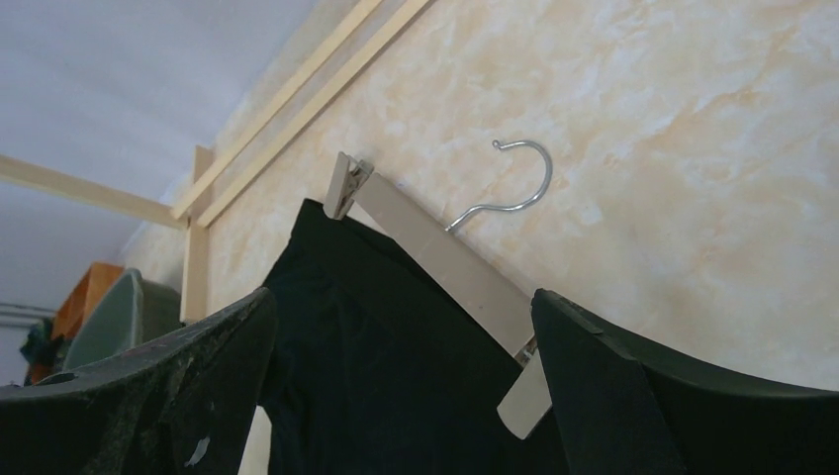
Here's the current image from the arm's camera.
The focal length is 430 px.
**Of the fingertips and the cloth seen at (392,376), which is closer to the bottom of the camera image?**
The cloth seen at (392,376) is closer to the bottom edge than the fingertips.

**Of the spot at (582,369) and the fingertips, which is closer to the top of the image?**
The fingertips are closer to the top edge than the spot at (582,369).

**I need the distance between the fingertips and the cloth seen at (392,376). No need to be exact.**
Close to 149 mm.

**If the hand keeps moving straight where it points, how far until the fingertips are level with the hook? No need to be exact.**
137 mm or so.

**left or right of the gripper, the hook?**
Right!

